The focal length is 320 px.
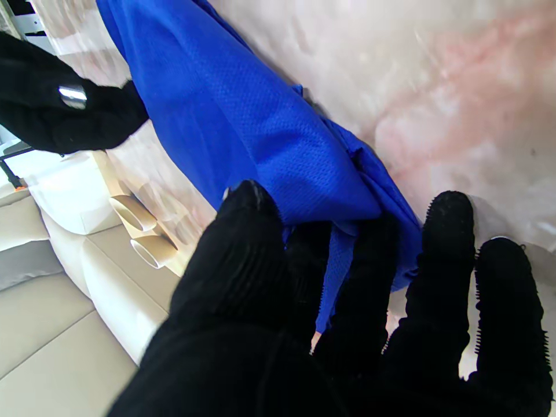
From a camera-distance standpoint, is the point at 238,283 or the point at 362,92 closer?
the point at 238,283

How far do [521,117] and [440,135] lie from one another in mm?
28

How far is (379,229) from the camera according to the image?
140mm

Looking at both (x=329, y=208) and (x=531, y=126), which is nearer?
(x=531, y=126)

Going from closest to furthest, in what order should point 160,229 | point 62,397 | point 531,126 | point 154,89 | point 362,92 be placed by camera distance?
point 531,126
point 362,92
point 154,89
point 62,397
point 160,229

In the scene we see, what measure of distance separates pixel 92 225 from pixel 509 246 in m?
0.828

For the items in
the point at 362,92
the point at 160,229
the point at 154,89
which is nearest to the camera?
the point at 362,92

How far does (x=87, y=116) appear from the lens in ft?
0.838

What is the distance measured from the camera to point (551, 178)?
0.302 ft

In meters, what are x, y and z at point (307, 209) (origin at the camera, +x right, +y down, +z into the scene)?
(0.014, 0.001, 0.143)

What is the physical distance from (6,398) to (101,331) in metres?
0.132

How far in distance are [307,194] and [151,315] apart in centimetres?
49.4

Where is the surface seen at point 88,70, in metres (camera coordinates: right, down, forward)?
(-0.275, -0.202, 0.501)

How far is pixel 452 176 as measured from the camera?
0.120 metres

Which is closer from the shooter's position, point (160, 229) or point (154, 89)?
point (154, 89)

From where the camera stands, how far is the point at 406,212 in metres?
0.143

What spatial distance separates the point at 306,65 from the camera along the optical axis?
15.5 cm

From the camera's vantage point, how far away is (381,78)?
125 millimetres

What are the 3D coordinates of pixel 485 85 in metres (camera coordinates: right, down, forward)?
(0.068, -0.040, 0.096)

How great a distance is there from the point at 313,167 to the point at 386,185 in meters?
0.036

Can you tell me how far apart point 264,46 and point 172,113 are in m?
0.092

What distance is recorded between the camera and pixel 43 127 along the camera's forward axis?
0.838 ft

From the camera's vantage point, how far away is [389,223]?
0.464ft
